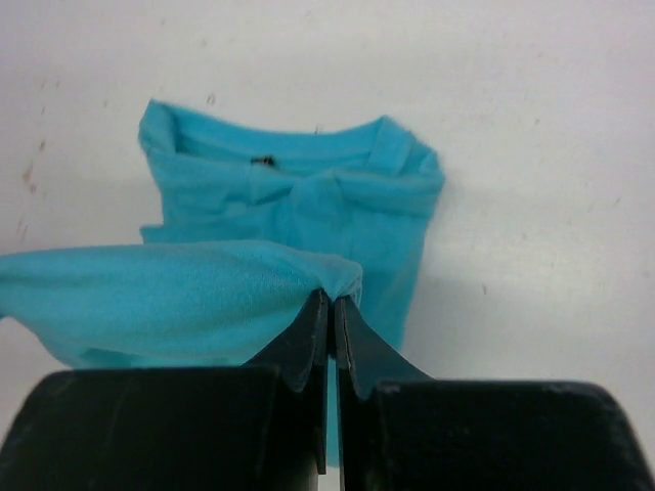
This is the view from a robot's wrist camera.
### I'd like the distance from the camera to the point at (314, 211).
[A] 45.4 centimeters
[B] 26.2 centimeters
B

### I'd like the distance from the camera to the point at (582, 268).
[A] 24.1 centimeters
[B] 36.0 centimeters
A

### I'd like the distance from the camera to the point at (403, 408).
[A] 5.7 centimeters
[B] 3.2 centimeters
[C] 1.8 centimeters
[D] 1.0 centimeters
B

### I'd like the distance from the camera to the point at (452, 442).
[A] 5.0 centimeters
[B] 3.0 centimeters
B

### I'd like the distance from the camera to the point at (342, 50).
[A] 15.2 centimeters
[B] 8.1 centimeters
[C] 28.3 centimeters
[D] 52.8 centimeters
C

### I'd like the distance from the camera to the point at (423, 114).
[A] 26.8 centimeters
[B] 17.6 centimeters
A

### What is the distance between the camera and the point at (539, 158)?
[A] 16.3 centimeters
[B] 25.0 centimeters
B

